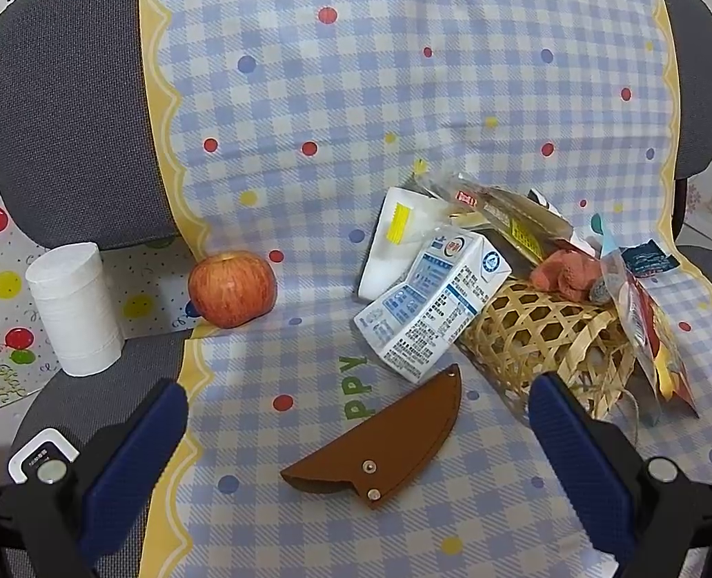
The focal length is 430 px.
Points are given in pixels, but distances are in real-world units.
spatial distance point (500, 259) to point (304, 450): 7.4 inches
spatial distance point (223, 332) to point (310, 370): 3.9 inches
spatial distance point (224, 52) to point (507, 173): 11.7 inches
